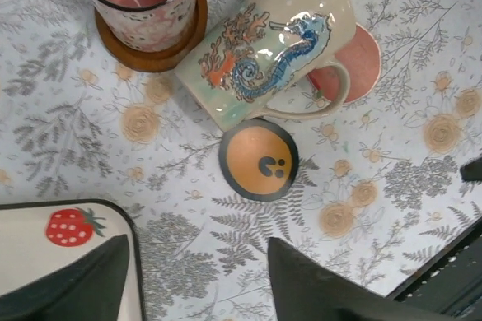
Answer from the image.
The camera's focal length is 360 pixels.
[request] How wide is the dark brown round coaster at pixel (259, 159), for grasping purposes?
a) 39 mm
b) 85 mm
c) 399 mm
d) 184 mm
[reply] b)
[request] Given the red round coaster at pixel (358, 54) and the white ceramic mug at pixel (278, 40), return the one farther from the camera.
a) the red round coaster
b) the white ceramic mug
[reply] a)
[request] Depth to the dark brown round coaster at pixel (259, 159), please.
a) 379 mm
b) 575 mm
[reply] a)
